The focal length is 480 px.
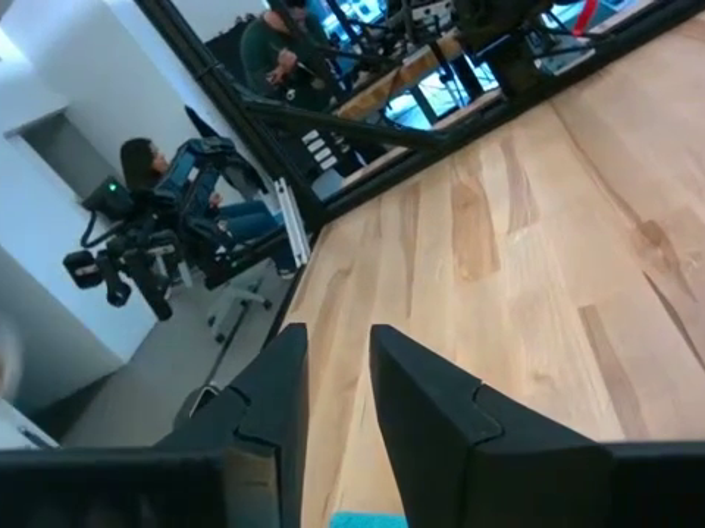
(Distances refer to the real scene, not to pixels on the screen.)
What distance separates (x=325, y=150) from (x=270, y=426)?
1910 mm

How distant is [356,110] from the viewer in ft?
5.61

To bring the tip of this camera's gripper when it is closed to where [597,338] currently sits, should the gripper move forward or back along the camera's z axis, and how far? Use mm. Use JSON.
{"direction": "forward", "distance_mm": 196}

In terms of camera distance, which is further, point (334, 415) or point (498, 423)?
point (334, 415)

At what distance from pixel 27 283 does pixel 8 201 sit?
67.3 cm

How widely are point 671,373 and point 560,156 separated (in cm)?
30.7

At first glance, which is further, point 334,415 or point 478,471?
point 334,415

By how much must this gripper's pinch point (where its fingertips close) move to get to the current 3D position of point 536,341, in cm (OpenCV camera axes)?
(12.2, 3.3, 22.3)

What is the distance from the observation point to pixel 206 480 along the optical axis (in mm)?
34

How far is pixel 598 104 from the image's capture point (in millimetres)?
557

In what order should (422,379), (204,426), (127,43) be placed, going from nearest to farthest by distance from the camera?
1. (204,426)
2. (422,379)
3. (127,43)

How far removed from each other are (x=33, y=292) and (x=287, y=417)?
165.96 inches

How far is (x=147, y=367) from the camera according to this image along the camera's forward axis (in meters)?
3.55

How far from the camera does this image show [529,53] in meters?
0.64

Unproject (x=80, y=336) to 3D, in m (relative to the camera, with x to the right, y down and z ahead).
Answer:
(-2.193, 0.586, 3.649)

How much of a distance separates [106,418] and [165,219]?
298.1 centimetres

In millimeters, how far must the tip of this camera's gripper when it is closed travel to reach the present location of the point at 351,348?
353

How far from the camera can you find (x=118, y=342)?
3.78 m

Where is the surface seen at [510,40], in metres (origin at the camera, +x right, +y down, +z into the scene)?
(0.201, -0.287, 0.633)

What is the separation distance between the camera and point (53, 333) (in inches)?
143.14

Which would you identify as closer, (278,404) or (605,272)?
(278,404)

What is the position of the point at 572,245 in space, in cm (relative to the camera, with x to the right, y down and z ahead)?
(16.9, -1.4, 38.9)

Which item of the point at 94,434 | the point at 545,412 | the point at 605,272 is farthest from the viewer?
the point at 94,434

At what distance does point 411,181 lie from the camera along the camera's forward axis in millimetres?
726

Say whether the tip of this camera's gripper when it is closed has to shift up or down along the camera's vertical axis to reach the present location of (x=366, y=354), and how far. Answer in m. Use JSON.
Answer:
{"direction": "down", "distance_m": 0.063}

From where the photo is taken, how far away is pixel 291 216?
75.2 cm

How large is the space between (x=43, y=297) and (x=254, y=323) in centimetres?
185.5
